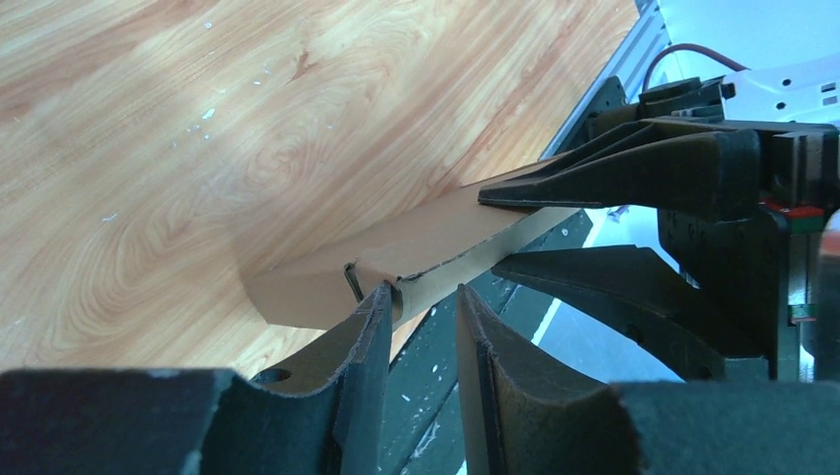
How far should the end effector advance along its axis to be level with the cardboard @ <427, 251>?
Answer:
19 millimetres
